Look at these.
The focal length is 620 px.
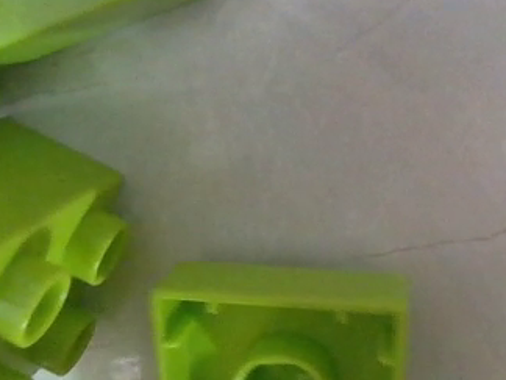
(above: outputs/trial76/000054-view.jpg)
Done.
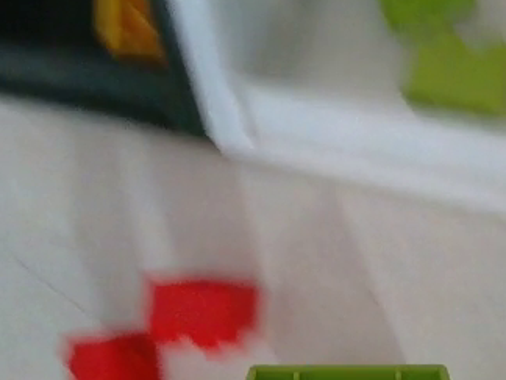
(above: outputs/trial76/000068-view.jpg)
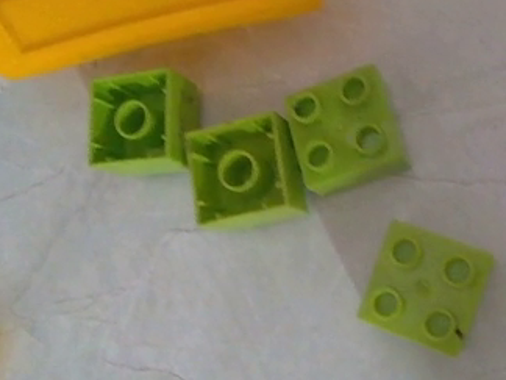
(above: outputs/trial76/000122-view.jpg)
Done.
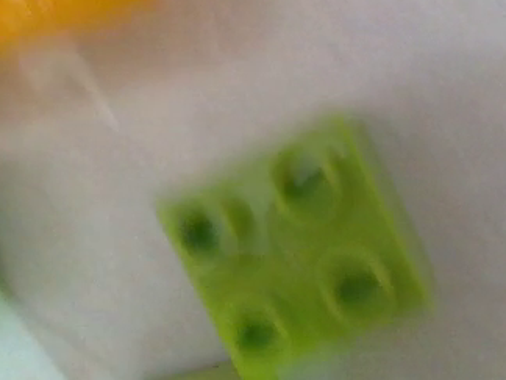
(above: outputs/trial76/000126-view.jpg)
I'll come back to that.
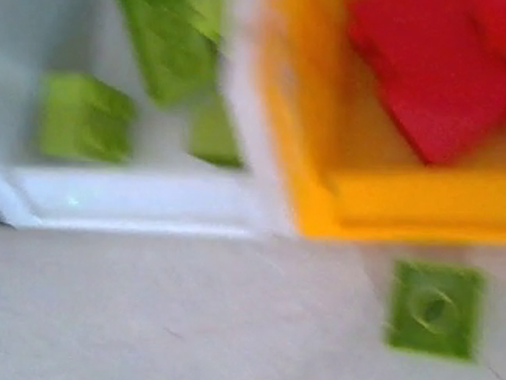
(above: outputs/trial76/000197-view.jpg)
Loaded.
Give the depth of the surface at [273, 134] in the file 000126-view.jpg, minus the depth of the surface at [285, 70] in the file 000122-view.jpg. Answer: -11.4 centimeters.
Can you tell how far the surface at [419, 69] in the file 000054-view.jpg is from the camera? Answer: 7.6 centimeters.
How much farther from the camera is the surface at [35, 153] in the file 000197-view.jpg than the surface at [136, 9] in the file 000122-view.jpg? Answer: 5.1 centimeters.
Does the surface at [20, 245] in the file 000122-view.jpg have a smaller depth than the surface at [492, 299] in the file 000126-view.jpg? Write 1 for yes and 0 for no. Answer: 0
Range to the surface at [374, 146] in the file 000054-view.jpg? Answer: 8.0 centimeters.
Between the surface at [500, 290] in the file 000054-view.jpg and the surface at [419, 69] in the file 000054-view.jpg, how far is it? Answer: 3.2 centimeters.
